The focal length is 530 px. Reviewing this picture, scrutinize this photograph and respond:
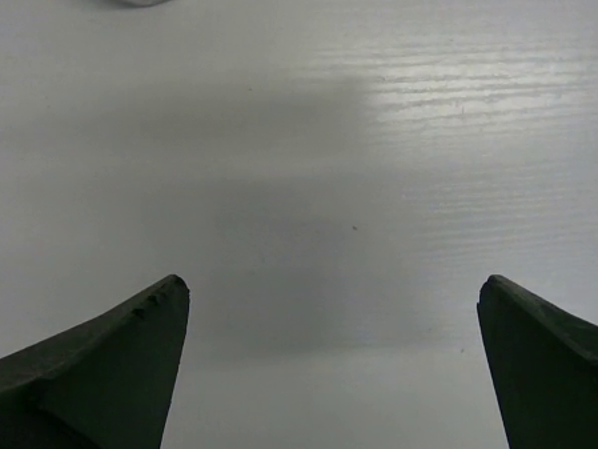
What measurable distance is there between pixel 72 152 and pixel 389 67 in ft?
0.516

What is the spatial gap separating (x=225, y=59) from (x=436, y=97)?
0.328 feet

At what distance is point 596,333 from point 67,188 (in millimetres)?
242

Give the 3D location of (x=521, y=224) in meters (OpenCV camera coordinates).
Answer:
(0.109, 0.000, 0.249)

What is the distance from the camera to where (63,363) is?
89mm

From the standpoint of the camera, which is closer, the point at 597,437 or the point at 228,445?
the point at 597,437

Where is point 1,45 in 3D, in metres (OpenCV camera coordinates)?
(-0.139, -0.084, 0.251)

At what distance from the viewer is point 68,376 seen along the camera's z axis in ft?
0.284

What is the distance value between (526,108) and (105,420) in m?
0.218

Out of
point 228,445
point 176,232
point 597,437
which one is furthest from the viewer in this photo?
point 228,445

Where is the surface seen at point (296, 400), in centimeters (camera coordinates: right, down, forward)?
(-0.1, 9.2, 27.8)

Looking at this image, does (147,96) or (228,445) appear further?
(228,445)

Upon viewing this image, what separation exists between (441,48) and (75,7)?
17.0cm

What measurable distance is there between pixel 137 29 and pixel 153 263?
11.2cm

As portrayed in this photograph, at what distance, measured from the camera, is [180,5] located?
0.240 meters

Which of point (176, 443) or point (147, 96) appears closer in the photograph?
point (147, 96)

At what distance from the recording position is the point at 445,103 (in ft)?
0.787

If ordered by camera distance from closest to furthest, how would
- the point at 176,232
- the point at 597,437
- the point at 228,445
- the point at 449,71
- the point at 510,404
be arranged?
the point at 597,437 → the point at 510,404 → the point at 449,71 → the point at 176,232 → the point at 228,445

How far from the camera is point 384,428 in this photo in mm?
277

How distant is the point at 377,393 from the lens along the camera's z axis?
27.3 cm

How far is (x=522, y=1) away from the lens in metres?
0.227

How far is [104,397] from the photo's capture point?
99mm

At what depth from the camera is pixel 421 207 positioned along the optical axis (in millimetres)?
251
